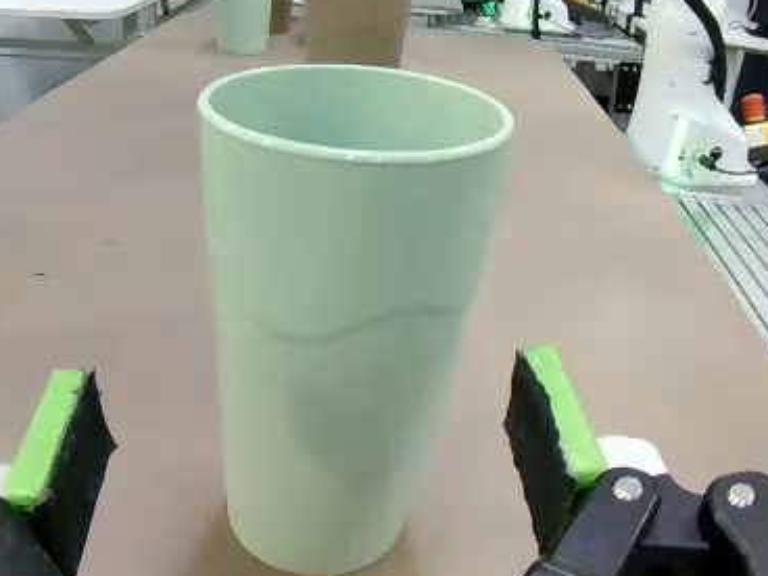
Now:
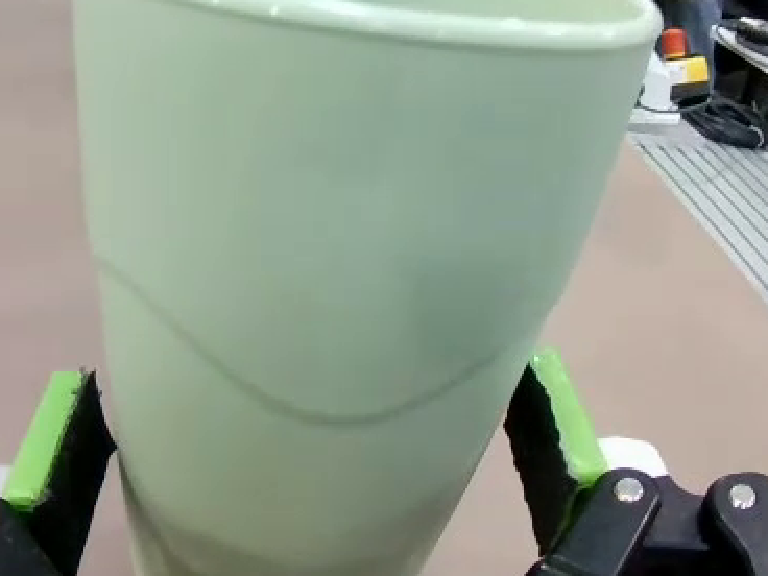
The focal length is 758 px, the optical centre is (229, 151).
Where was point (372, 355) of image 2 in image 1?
[318, 281]
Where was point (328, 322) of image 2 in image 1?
[297, 264]
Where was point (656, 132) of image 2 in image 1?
[734, 193]
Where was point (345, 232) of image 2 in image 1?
[299, 223]
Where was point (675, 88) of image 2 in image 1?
[753, 151]
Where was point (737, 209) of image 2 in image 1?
out of view
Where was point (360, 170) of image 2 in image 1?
[302, 197]
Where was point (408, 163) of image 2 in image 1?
[320, 195]
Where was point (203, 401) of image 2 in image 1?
[248, 308]
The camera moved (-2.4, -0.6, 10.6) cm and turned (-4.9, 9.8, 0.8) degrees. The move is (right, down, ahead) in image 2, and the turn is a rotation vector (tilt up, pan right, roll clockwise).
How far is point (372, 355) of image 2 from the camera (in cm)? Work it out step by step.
In image 1: (318, 281)
Lens distortion: too large to triangulate
Depth by eye ≈ 7.8 cm
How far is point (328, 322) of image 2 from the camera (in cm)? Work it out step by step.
In image 1: (297, 264)
Lens distortion: small
Without the rotation = (297, 264) rotated by (4.9, -9.8, -0.8) degrees = (168, 198)
Parallax in x = 168 - 328 = -160 px
Pixels from centre = 168 - 229 = -61 px
Depth = (focal length × move right - pixels from centre × move ahead) / parallax = (758 × (-2.4) - (-61) × 10.6) / (-160) = (-1819.2 - (-646.6)) / (-160) = -1172.6 / (-160) = 7.3 cm
